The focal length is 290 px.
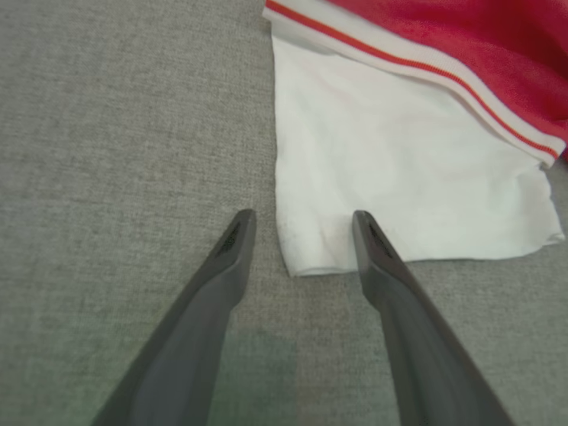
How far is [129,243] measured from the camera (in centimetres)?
8.7

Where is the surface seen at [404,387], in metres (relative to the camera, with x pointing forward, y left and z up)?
(0.061, -0.026, -0.037)

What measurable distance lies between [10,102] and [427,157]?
0.15 meters

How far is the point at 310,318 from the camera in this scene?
0.09 m

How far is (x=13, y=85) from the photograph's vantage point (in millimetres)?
96

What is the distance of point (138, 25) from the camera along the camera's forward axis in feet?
0.39

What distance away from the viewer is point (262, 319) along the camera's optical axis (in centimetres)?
8.9

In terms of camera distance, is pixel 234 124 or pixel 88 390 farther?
pixel 234 124

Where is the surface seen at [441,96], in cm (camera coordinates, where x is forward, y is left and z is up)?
(13.1, -7.4, 5.6)

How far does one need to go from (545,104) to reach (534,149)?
2.3 cm

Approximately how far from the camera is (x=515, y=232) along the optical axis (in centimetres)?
11.6

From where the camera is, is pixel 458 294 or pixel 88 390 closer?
pixel 88 390

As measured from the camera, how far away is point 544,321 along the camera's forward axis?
0.11 meters

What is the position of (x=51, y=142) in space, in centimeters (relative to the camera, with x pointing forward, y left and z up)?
(9.2, 7.5, 2.3)

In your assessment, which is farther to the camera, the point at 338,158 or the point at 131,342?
the point at 338,158

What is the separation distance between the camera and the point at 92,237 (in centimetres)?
8.6

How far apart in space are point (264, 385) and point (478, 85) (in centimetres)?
15.4

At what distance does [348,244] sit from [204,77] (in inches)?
3.38

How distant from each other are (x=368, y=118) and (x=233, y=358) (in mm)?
106

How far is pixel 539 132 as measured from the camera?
132 millimetres

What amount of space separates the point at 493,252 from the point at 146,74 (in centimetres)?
15.3
